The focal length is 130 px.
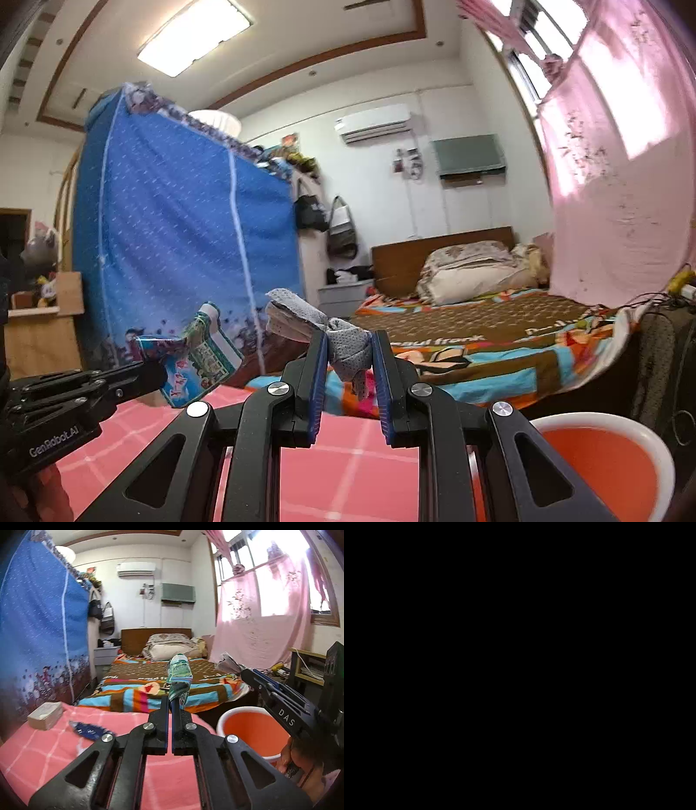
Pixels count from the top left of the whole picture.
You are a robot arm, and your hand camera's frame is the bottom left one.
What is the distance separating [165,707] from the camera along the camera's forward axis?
10.4 cm

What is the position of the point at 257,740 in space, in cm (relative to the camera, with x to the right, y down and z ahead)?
(34.9, 29.0, 37.8)

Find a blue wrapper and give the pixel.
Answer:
(90, 730)

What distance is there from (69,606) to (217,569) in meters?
2.16

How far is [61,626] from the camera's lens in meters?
0.84

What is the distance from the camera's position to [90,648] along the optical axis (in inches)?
70.17

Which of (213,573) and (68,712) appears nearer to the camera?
(68,712)

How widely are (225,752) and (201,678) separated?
1.08m

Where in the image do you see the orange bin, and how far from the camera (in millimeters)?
(251,732), 400 millimeters

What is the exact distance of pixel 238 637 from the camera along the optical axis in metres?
1.40

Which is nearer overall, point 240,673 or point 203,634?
point 240,673

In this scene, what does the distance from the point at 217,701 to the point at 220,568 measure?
2108 mm

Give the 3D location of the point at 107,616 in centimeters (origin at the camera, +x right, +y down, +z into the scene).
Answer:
(-120.0, -98.2, 223.4)

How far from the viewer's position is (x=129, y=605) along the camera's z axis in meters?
2.36

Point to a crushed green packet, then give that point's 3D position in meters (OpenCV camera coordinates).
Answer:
(180, 674), at (0.010, 0.007, 0.133)

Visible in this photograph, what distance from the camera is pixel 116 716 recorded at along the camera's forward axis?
35.1cm

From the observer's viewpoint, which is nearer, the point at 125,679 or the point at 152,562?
the point at 125,679

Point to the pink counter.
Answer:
(53, 749)

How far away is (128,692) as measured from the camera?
63.5cm

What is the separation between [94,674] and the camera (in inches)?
74.81

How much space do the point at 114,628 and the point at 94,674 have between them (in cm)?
100.4
